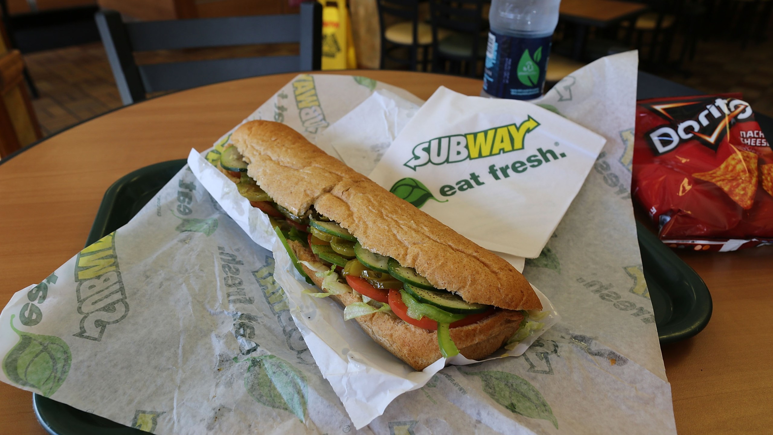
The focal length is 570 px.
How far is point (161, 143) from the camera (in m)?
0.555
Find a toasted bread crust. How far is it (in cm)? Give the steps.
Location: (377, 216)
Opposite edges: (233, 132), (540, 306)
Apparent size = sqrt((540 - 233)**2 + (306 - 132)**2) = 353 px
Real size ~ 25.2 cm
Depth = focal length * real size / apparent size = 570 * 25.2 / 353 = 40.7 cm
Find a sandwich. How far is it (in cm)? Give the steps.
Location: (380, 253)
Opposite edges: (227, 146), (512, 343)
Apparent size = sqrt((512 - 227)**2 + (343 - 146)**2) = 346 px
Real size ~ 23.7 cm
Depth = focal length * real size / apparent size = 570 * 23.7 / 346 = 39.0 cm
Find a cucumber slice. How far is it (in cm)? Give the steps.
Location: (444, 300)
Opposite edges: (403, 288), (488, 309)
Apparent size = sqrt((488 - 403)**2 + (309 - 288)**2) = 88 px
Real size ~ 5.5 cm
Depth = focal length * real size / apparent size = 570 * 5.5 / 88 = 35.6 cm
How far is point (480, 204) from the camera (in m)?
0.463
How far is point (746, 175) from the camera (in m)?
0.426
